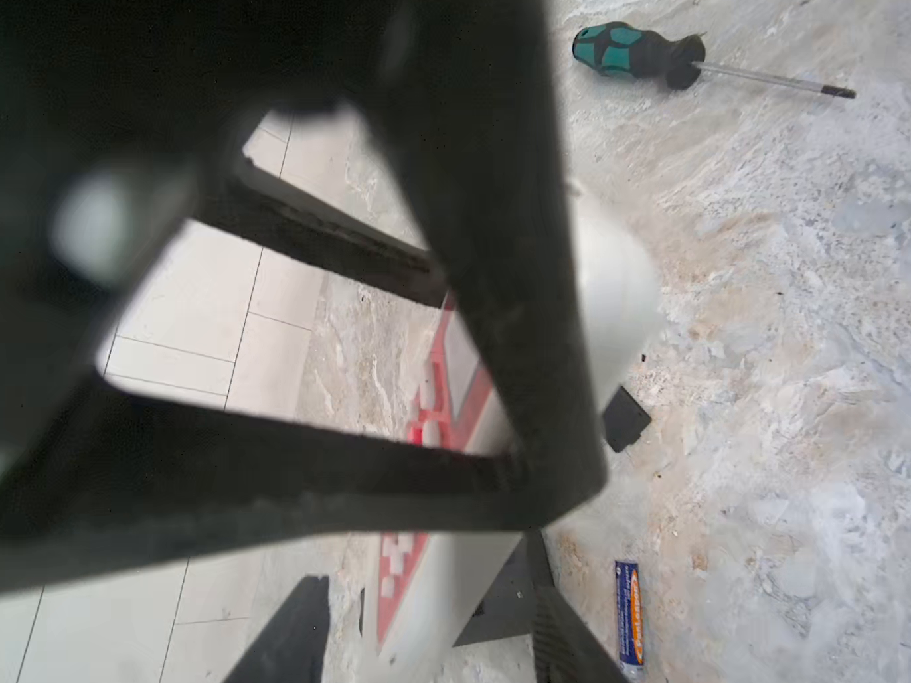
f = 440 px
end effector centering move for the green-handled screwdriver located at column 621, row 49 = 11.4 cm right and 11.4 cm up
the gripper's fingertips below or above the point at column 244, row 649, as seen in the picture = above
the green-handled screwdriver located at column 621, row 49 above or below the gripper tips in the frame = above
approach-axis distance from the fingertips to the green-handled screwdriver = 23.6 cm
